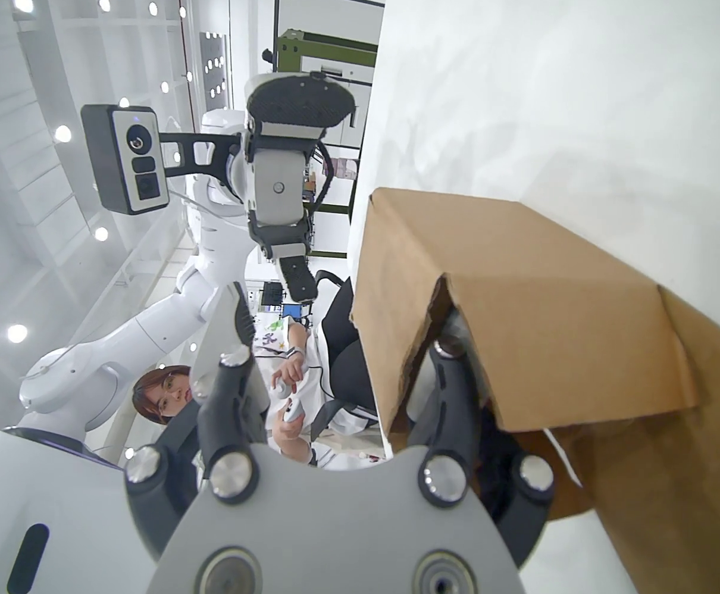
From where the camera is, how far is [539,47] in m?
0.124

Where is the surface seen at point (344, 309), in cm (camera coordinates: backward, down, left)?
(-84.9, 3.3, 4.8)

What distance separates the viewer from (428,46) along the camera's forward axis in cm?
23.0

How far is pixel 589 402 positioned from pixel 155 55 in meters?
6.730

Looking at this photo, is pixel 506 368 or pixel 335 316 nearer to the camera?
pixel 506 368

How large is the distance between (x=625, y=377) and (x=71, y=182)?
18.722 feet

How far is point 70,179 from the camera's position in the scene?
3.524 meters

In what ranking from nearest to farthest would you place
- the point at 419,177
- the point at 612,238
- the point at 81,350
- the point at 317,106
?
1. the point at 612,238
2. the point at 317,106
3. the point at 419,177
4. the point at 81,350

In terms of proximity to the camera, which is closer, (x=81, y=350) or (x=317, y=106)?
(x=317, y=106)

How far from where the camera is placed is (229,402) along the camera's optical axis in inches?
2.89

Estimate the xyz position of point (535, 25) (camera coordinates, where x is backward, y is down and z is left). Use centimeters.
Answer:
(-12.4, -13.7, -9.0)

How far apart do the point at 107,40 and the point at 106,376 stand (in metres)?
5.535

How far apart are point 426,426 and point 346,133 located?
152.1 cm

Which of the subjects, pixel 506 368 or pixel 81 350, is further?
pixel 81 350

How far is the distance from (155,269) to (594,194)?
642.7cm

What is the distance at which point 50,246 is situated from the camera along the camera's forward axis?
3370mm

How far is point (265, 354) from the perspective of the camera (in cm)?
98.8

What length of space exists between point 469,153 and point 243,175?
0.170m

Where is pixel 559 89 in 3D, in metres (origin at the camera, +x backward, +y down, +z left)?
(-0.117, -0.094, -0.092)

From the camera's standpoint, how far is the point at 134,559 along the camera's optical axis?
31.4 cm

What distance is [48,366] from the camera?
41.5 centimetres

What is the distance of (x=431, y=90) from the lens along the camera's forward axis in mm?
231

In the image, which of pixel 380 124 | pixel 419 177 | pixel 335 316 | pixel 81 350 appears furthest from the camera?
pixel 335 316
